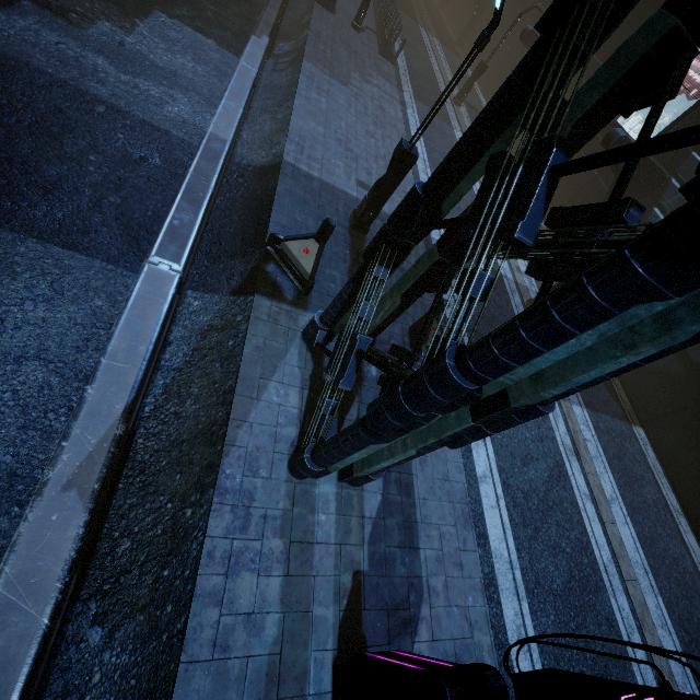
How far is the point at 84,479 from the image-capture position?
15.0 ft

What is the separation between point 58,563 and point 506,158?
6.47 metres

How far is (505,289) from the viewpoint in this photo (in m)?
13.0

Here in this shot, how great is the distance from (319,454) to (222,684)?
2743mm

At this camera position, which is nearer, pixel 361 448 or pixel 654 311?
pixel 654 311

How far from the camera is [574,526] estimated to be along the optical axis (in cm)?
842

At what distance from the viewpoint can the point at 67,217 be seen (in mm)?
6984

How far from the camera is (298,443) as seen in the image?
19.4 ft

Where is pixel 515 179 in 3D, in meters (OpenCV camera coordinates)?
(1.40, -1.44, 2.96)

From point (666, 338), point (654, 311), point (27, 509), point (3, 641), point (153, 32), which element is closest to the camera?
point (654, 311)

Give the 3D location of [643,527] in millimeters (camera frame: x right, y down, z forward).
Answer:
(8279, 5011, 9867)

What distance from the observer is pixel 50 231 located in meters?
6.68

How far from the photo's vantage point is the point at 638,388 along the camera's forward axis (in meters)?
13.6

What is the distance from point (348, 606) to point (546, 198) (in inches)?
223

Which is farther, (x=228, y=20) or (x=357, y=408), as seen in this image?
(x=228, y=20)

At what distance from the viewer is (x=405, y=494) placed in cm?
648

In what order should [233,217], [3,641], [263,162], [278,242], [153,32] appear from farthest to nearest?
[153,32]
[263,162]
[233,217]
[278,242]
[3,641]

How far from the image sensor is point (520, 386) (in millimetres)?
3307

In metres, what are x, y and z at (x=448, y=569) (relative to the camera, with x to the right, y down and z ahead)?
(1.75, 3.87, 6.18)

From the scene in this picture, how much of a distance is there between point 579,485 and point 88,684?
1057 centimetres

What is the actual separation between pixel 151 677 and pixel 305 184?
1023 cm

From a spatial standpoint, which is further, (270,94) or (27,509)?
(270,94)

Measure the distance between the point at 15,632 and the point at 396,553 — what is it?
4.82 m
